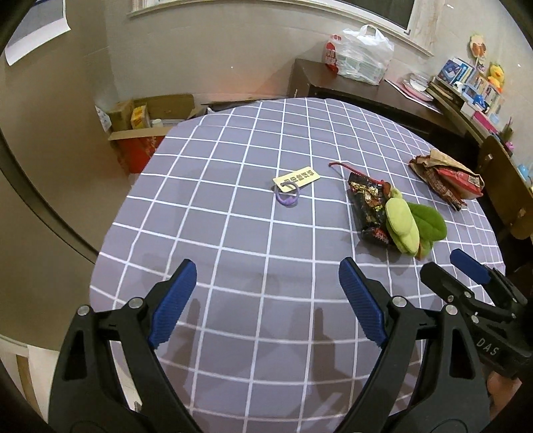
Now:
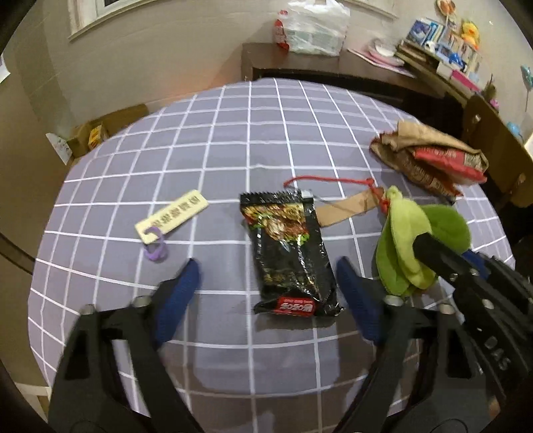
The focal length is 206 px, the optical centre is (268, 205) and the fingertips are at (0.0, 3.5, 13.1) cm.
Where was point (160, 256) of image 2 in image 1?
[291, 203]
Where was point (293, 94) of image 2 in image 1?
[357, 117]
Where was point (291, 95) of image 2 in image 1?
[356, 117]
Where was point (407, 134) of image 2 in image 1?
[435, 158]
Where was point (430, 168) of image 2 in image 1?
[447, 182]
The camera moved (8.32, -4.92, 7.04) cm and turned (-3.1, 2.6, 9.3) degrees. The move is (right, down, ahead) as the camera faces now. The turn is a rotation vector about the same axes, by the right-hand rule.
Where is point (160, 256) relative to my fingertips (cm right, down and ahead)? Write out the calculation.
In image 1: (291, 203)
Lens distortion: too large to triangulate
Depth by eye ≈ 12.0 cm
Right of the camera ≈ -7.2 cm
Down from the camera ≈ 3.4 cm
Offset = (right, down, depth) − fingertips = (-7.2, 3.4, 12.0) − (0.0, 3.5, 13.1) = (-7.2, -0.1, -1.1) cm
Is that point where the fingertips would close? no
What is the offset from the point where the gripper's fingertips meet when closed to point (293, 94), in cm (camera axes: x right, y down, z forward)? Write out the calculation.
In image 1: (357, 117)
Lens distortion: too large to triangulate
Depth by eye ≈ 24.7 cm
Right of the camera ≈ 3.3 cm
Down from the camera ≈ -14.9 cm
Offset = (right, down, depth) − fingertips = (3.3, -14.9, 24.7) − (0.0, 3.5, 13.1) = (3.3, -18.4, 11.6) cm
Is that point where the fingertips would close? no
